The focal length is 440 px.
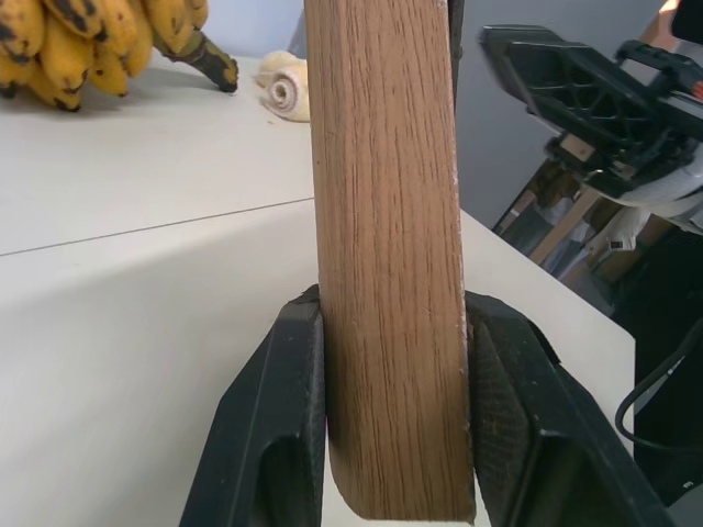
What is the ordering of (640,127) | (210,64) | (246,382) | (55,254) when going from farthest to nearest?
(210,64) > (55,254) > (640,127) > (246,382)

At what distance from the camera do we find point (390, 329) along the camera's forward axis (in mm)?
80

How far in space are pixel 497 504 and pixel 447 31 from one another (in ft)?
0.288

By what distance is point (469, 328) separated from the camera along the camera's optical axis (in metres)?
0.086

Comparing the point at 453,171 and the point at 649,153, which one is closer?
the point at 453,171

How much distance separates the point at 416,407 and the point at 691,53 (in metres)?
0.199

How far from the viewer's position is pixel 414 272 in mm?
82

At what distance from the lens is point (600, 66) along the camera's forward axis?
14.9 centimetres

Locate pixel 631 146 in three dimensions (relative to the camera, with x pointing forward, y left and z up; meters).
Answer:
(0.168, -0.110, 0.047)

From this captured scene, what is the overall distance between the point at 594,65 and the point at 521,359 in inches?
5.03

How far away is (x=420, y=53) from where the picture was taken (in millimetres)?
86

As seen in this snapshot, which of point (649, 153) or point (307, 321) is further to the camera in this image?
point (649, 153)

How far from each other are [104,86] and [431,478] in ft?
1.334

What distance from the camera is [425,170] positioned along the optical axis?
0.278 ft

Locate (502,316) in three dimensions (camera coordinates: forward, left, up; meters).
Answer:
(0.084, -0.029, -0.010)

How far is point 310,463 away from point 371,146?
58mm

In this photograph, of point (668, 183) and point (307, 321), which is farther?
point (668, 183)

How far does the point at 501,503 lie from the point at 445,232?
47 mm

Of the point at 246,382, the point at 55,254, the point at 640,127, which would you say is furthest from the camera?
the point at 55,254

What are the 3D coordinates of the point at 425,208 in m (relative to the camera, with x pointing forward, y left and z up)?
(0.084, -0.014, 0.011)

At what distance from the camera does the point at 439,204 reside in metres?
0.084

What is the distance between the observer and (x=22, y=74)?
1.030 feet

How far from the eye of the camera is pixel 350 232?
0.083 m
